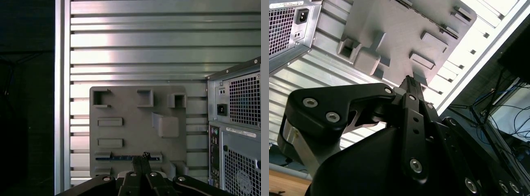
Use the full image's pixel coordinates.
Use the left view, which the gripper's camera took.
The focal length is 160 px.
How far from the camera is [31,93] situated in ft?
3.943

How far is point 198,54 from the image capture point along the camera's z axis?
374 mm

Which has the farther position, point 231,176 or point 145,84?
point 145,84

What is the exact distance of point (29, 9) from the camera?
121.5cm

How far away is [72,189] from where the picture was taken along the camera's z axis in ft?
0.301

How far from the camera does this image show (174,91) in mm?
367

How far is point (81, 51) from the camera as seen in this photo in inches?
14.97

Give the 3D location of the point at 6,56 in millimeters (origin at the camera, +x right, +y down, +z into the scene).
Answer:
(-859, -304, 1114)

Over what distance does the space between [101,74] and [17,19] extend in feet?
4.178

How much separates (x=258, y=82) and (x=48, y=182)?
137.5cm

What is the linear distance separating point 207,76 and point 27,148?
1.309 metres

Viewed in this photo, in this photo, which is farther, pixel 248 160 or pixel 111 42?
pixel 111 42

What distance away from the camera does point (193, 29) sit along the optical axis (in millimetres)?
375

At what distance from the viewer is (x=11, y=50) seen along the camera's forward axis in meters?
1.201

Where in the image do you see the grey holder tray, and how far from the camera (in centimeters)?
(130, 110), 36.5 centimeters

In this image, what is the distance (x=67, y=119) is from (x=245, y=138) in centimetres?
34.6

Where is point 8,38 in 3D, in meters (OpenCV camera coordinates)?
(-0.921, -0.468, 1.207)

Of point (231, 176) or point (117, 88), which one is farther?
point (117, 88)
